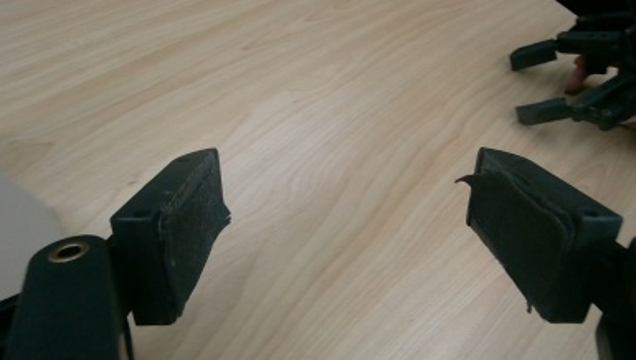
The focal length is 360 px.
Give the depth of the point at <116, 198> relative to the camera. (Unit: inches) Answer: about 10.0 inches
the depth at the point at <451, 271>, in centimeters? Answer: about 26.5 centimeters
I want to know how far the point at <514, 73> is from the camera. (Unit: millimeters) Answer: about 374 millimeters
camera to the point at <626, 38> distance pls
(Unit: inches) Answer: about 11.6 inches
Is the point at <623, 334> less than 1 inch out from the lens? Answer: no
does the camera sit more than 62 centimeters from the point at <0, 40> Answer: no
